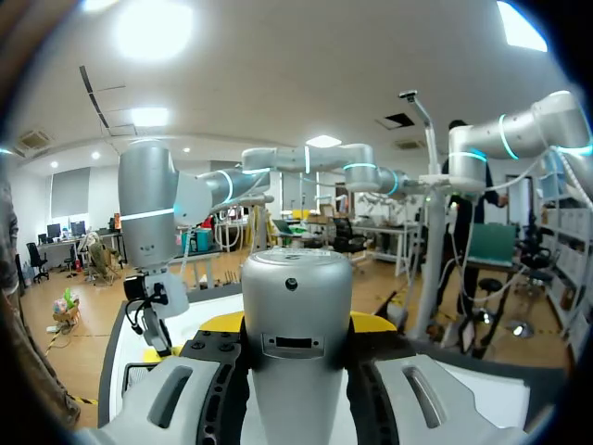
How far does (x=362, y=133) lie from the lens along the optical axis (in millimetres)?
3450

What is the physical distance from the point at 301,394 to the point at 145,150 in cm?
32.0

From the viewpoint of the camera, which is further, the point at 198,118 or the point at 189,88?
the point at 198,118

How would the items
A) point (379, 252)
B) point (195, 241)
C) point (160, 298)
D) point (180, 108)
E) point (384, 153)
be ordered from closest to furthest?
point (160, 298), point (195, 241), point (180, 108), point (379, 252), point (384, 153)

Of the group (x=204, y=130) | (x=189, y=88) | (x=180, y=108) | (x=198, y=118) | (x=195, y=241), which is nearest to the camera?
(x=195, y=241)

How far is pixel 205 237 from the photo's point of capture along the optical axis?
1443mm

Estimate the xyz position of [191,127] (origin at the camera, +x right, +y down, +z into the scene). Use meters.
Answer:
(-2.003, -1.858, 2.814)

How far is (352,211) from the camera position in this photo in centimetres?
566.7

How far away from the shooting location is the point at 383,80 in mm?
1698

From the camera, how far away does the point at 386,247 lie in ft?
12.11

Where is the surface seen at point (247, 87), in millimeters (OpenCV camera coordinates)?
(-680, -1803, 1951)

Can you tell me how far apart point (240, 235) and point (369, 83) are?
401.6cm

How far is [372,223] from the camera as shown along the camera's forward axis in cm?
350.2

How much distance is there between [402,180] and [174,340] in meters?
1.07

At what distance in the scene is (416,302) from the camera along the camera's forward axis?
187.7cm

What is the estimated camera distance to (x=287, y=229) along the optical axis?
2629 mm

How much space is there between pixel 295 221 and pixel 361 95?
11.589ft

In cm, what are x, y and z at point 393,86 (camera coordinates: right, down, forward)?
(116.2, -180.6, 179.1)

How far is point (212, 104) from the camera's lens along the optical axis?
2225 mm

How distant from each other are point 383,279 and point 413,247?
1023mm

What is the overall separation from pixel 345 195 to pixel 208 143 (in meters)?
4.03

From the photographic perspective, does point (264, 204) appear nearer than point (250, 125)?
Yes
